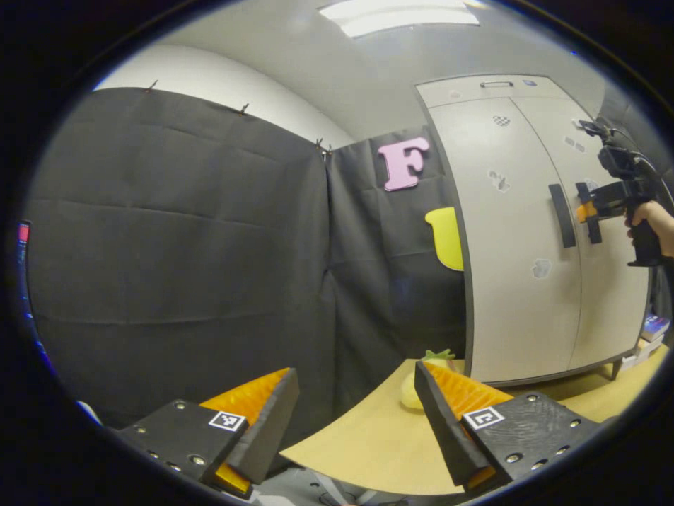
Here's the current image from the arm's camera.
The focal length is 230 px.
Which one is closer to the lens, point (165, 231) or point (316, 151), in this image?
point (165, 231)
What's the camera depth reading for point (444, 163)? Use cm. Round it. Just the number.
48
What's the distance to point (373, 180) from the camera position? Use cm. Round it. Just the number.
122
From this vantage point, how far off is point (459, 190)? Use cm. Round it. Just the number.
46
Between point (316, 151) and point (308, 113), how far is it? Use cm. Round it. Just the number.
125
Estimate the true distance between point (373, 180) and point (165, 231). Use cm. Round it. Just the number.
107
Along the viewing direction, how far away is point (308, 113)? Use cm. Round it. Just the number.
207
